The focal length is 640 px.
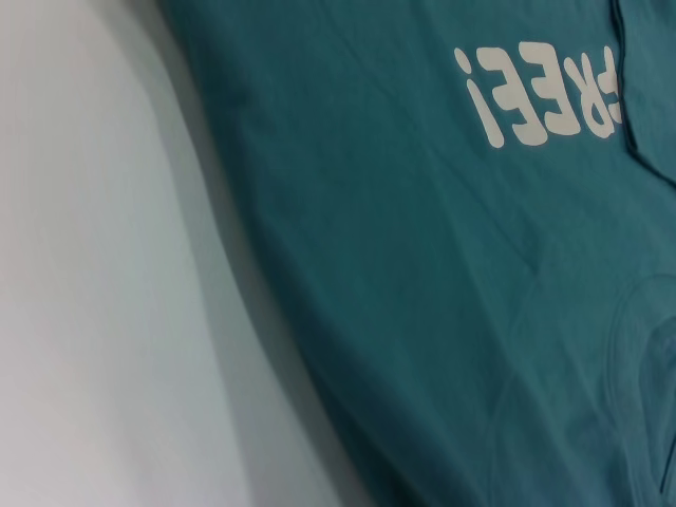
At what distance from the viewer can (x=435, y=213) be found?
0.817ft

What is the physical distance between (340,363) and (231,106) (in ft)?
0.287

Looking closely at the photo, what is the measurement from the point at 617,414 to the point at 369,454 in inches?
5.62

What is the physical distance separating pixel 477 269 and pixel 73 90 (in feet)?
0.520

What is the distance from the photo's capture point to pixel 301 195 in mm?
209

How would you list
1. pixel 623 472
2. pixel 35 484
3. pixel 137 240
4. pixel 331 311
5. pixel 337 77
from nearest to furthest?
pixel 35 484 → pixel 137 240 → pixel 331 311 → pixel 337 77 → pixel 623 472

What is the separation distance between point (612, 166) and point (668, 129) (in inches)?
3.64

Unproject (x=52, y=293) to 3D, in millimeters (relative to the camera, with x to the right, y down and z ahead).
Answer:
(-69, 9, 160)

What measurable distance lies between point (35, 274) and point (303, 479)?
0.303 feet

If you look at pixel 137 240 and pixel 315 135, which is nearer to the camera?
pixel 137 240

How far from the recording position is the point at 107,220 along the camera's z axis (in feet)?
0.573

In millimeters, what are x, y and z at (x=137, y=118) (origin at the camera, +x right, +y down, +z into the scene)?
(-57, -41, 190)

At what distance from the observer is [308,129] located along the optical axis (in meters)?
0.220

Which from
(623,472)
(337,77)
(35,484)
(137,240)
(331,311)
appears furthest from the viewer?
(623,472)

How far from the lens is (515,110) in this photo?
318mm

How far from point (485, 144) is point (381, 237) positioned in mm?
94

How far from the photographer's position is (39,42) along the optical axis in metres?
0.178

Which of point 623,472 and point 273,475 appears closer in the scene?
point 273,475

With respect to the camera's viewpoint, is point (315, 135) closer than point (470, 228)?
Yes

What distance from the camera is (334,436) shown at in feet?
0.651

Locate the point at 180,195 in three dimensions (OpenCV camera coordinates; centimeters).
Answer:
(-4.5, -1.8, 19.0)

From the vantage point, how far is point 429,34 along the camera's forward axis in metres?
0.292

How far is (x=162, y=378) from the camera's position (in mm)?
170
